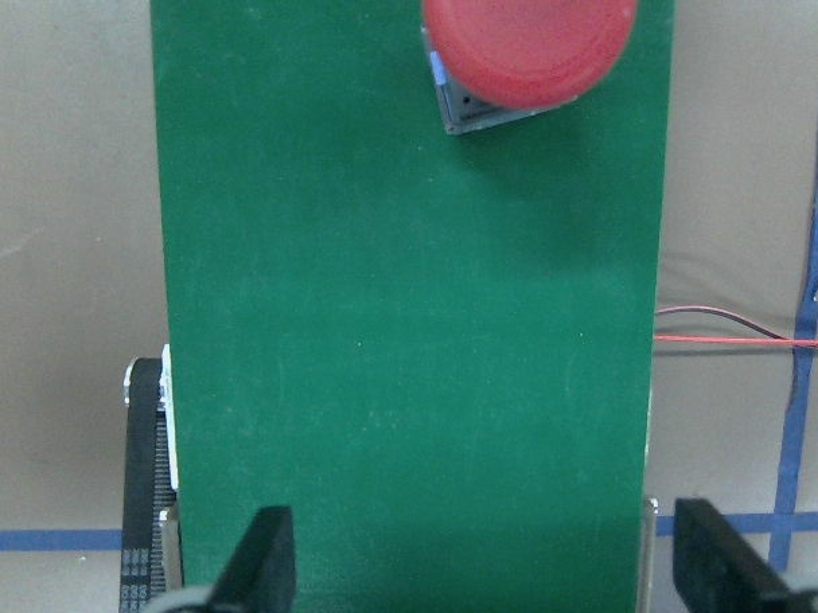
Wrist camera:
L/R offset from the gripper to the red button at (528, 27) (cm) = right: 0.7
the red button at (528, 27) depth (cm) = 12.6
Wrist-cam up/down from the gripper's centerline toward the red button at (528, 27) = up
